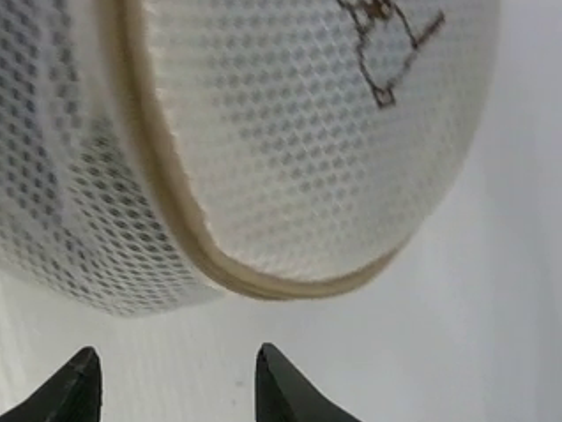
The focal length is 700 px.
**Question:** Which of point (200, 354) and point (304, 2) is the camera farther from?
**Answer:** Point (200, 354).

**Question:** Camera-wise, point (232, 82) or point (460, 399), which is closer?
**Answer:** Point (232, 82).

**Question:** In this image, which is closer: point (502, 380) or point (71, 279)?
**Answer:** Point (71, 279).

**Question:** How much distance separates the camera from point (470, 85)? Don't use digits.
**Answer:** Twenty-five centimetres.

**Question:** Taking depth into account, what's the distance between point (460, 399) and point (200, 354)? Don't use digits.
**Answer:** Twenty-one centimetres.

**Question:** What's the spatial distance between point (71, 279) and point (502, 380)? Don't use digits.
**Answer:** Thirty-three centimetres.

